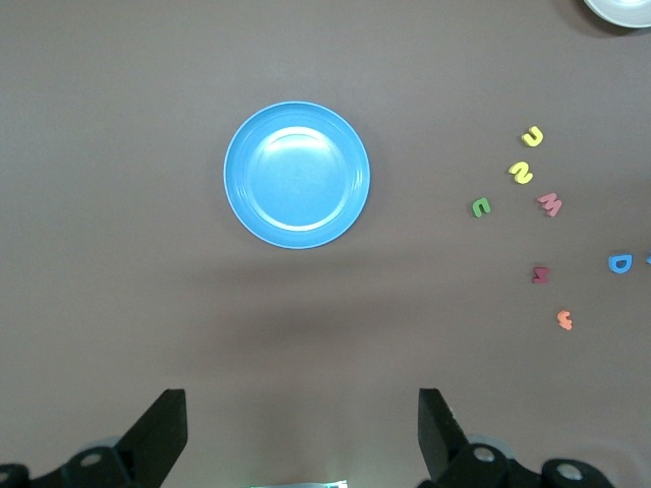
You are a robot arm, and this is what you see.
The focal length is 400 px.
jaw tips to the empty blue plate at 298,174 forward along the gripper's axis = 39.7 cm
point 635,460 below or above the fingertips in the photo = below
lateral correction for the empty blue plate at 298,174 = left
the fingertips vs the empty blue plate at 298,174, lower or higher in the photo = lower
